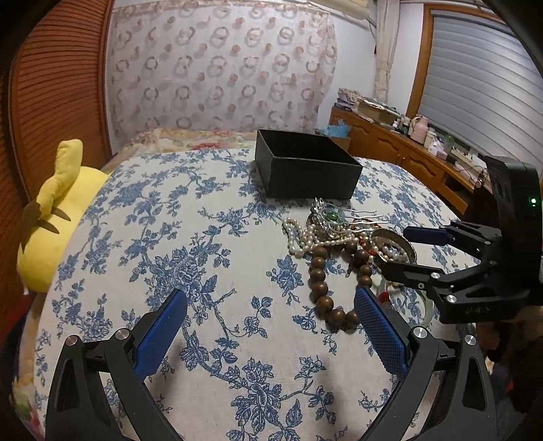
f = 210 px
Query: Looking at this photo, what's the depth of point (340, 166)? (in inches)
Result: roughly 10in
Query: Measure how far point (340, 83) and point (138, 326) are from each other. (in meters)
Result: roughly 2.59m
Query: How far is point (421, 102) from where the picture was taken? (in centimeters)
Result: roughly 133cm
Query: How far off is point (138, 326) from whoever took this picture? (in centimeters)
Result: roughly 7cm
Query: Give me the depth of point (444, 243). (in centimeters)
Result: roughly 16cm
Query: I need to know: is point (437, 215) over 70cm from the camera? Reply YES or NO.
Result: NO
